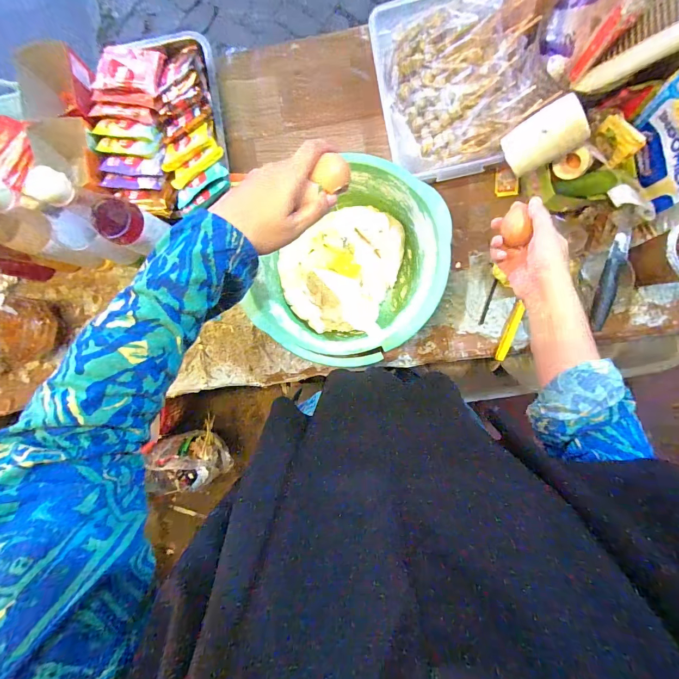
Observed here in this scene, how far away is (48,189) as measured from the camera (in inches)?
14.82

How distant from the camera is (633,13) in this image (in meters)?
0.39

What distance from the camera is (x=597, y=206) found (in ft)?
1.68

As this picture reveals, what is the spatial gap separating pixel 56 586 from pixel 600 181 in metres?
0.70

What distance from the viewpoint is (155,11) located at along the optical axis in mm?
1355

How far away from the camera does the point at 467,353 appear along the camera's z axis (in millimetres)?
580

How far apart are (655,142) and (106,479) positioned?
2.286 feet

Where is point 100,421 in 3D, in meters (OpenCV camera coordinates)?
(-0.173, 0.060, 0.248)

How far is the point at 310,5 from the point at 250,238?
1.72 meters

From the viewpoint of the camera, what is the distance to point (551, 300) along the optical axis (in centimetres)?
36.9

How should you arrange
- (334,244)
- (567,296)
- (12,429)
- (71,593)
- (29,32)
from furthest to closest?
(29,32) > (334,244) > (567,296) > (12,429) > (71,593)

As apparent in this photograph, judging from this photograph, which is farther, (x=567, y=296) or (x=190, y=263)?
(x=567, y=296)

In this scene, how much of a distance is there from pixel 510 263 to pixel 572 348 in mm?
135

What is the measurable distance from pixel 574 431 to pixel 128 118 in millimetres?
745

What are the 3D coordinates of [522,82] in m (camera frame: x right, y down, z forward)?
(0.265, -0.372, 0.496)

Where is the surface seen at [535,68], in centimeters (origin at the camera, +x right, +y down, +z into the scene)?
(26.4, -36.6, 46.4)

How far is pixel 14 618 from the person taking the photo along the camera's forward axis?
16.6 cm

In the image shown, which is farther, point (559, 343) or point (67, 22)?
point (67, 22)

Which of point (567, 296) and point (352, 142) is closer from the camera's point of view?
point (567, 296)

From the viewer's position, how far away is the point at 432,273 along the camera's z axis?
49.7 centimetres

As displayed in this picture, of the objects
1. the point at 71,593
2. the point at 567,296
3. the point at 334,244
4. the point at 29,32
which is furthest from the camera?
the point at 29,32

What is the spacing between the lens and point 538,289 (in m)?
0.38

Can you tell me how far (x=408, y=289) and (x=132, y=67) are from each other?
22.53 inches
